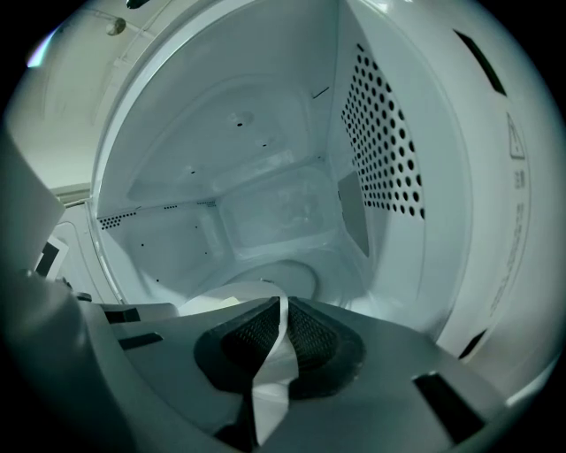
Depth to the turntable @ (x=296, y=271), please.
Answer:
About 21.5 cm
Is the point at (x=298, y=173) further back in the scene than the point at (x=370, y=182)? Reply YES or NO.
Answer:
YES
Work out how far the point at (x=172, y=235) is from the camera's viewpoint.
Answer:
About 21.5 cm
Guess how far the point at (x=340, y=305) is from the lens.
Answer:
About 11.9 cm
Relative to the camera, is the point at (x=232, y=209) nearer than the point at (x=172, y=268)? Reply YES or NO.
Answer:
NO
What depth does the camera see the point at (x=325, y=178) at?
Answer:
About 25.2 cm
